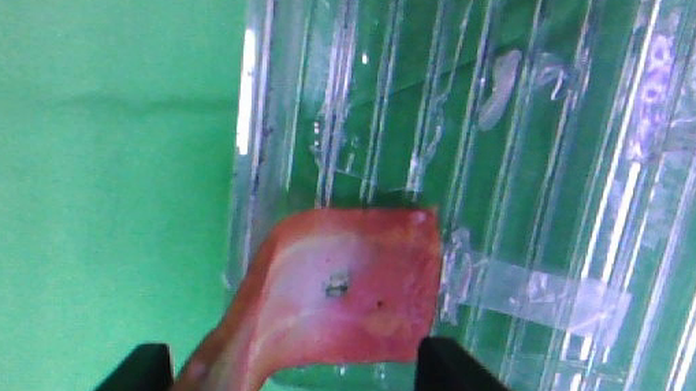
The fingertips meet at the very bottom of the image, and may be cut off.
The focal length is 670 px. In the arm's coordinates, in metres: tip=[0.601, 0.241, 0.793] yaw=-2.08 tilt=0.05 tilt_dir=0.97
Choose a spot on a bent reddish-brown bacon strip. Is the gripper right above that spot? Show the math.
Bent reddish-brown bacon strip: pixel (334, 298)
Going straight down, the gripper lands at: (297, 270)
Offset right in the picture ≈ 0.009 m
Offset up in the picture ≈ -0.011 m
Picture right, in the arm's axes = (cos(yaw), sin(yaw)) = (cos(-2.08), sin(-2.08)) = (-0.487, -0.873)
Picture up, in the arm's axes = (-sin(yaw), cos(yaw)) = (0.873, -0.487)
Move = offset right × picture right + offset up × picture up = 0.009 × (-0.487, -0.873) + (-0.011) × (0.873, -0.487) = (-0.014, -0.002) m
New position = tip + move = (0.601, 0.241) + (-0.014, -0.002) = (0.587, 0.239) m
Length of the move = √((-0.014)² + (-0.002)²) = 0.014 m
Lined up (within 0.02 m)? 0.014 < 0.02, so yes
